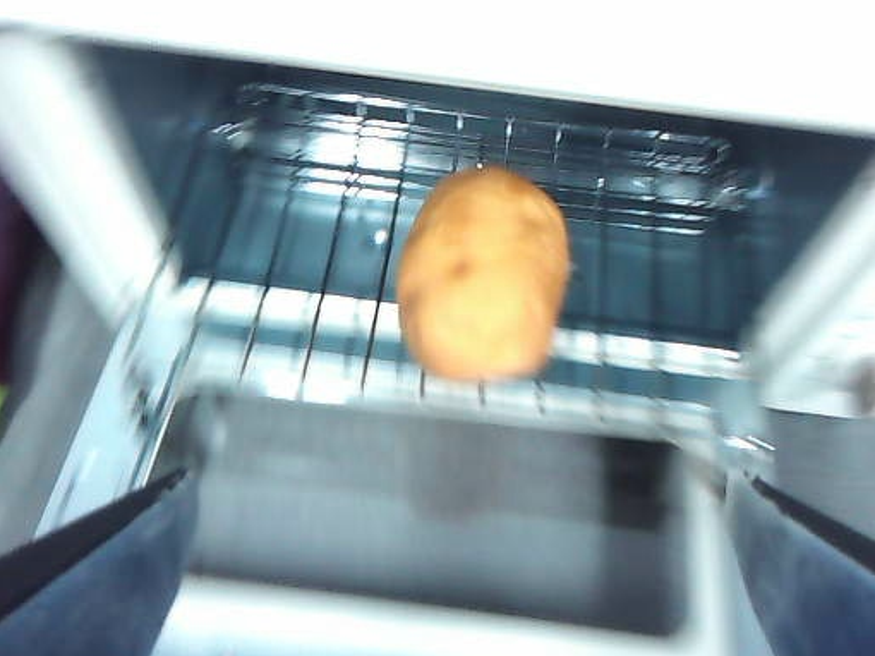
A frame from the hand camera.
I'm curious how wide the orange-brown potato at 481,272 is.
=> around 5.9 cm
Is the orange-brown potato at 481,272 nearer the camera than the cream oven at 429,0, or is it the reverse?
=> the cream oven
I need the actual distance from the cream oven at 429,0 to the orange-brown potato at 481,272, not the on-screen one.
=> around 8.4 cm
